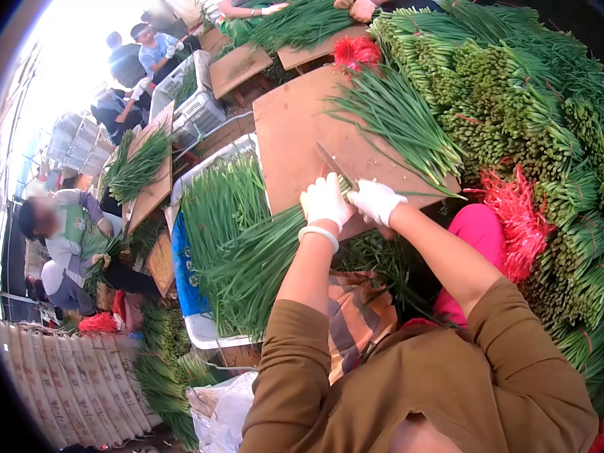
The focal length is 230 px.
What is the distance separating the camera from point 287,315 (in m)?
0.30

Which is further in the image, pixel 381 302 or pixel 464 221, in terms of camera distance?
pixel 381 302

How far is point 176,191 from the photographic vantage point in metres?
0.87

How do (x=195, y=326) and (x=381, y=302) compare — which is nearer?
(x=381, y=302)

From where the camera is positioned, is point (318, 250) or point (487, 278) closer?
point (487, 278)

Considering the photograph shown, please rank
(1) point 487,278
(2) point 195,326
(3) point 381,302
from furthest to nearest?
(2) point 195,326
(3) point 381,302
(1) point 487,278

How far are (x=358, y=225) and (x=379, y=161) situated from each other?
0.543 ft

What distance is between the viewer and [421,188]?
0.47m

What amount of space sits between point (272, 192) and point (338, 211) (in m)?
0.25

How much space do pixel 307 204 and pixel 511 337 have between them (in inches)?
16.49

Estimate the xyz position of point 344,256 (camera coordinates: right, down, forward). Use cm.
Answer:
(14.3, 10.3, 77.3)

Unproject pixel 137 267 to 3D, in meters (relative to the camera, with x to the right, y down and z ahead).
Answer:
(-1.090, 0.258, 1.224)

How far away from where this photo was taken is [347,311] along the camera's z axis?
1.499 feet

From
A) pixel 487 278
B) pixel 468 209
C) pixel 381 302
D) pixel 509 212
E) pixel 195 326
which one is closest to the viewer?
pixel 487 278

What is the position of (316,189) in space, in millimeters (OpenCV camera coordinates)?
(30, -78, 485)

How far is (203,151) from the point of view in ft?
4.62

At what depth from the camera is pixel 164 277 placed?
93.5 centimetres

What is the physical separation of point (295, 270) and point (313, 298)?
55mm

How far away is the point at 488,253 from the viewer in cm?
33.1

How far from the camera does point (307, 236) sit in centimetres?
41.2

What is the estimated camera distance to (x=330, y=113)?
0.60 m

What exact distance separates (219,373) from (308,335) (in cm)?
92.1

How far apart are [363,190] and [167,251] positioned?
36.85 inches
